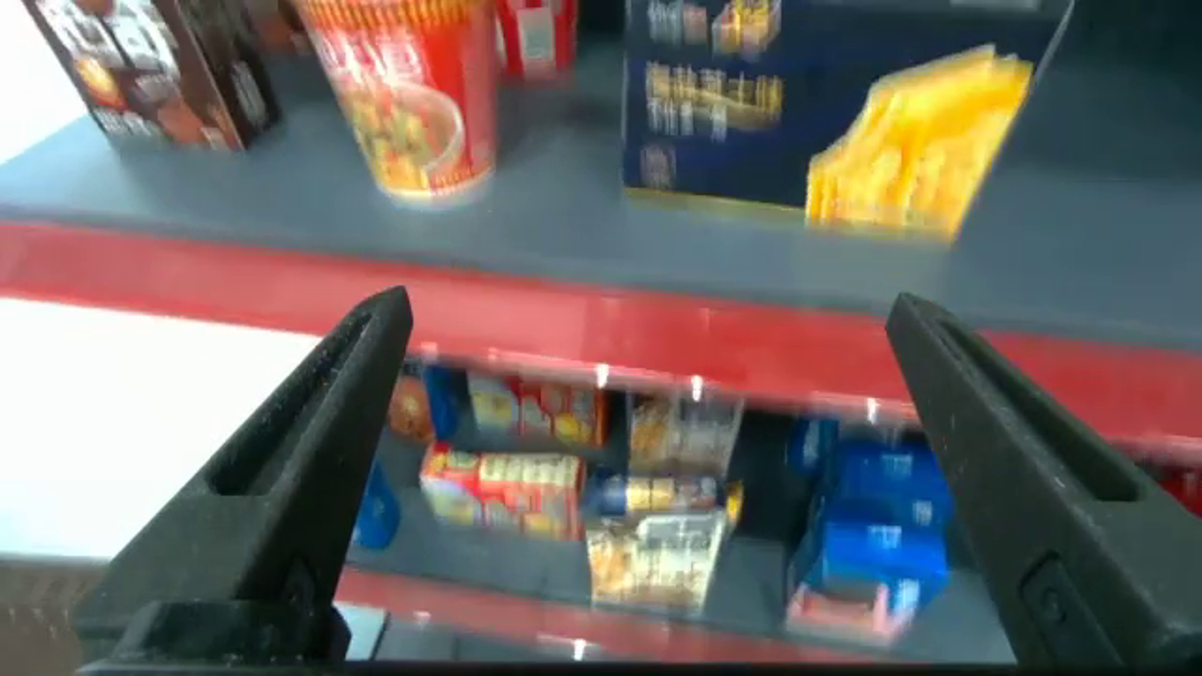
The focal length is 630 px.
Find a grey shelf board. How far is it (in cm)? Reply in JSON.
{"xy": [1071, 263], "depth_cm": 28.2}
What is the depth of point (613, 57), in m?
0.414
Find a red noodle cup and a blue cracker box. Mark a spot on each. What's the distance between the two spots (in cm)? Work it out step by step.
Red noodle cup: pixel (406, 49), depth ≈ 25.0 cm
Blue cracker box: pixel (823, 106), depth ≈ 25.8 cm
Offset across the image ≈ 17.1 cm
Depth offset = 25.8 - 25.0 = 0.8 cm
Total distance = sqrt(offset across the image^2 + depth offset^2) = sqrt(17.1^2 + 0.8^2) = 17.1 cm
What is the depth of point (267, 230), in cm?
29.0
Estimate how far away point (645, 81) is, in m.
0.267
